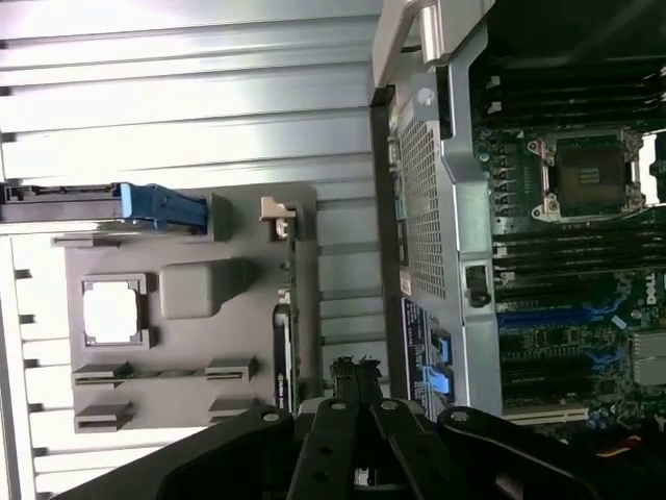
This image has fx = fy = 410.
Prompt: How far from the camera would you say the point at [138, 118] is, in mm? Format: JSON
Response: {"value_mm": 358}

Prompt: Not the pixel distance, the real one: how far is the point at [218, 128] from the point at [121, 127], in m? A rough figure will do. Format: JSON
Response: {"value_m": 0.09}

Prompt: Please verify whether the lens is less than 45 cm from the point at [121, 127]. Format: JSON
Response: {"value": true}

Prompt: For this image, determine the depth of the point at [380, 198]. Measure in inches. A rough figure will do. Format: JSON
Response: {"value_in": 14}

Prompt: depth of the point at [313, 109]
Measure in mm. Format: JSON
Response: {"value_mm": 357}

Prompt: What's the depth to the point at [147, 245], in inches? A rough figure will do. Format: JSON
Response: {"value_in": 14}

